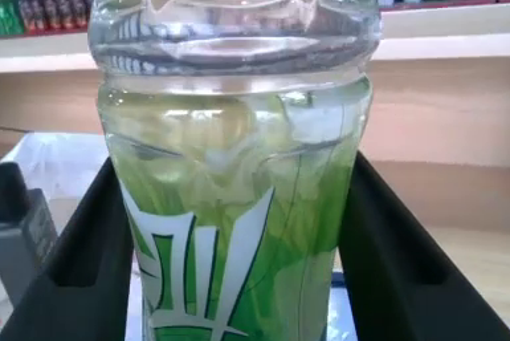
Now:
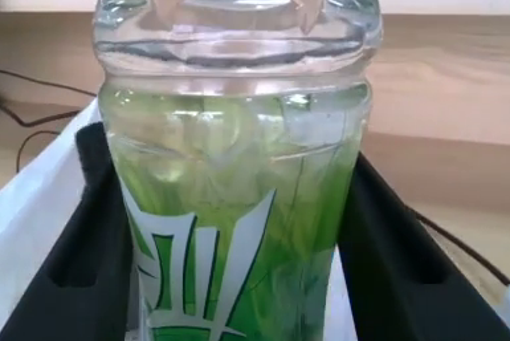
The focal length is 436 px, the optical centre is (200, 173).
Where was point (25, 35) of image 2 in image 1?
out of view
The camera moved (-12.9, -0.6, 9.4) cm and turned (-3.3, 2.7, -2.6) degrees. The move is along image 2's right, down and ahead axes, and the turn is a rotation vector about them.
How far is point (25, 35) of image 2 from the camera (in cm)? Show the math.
Same point in image 1: out of view, so can't triangulate
Estimated depth ≈ 63.5 cm
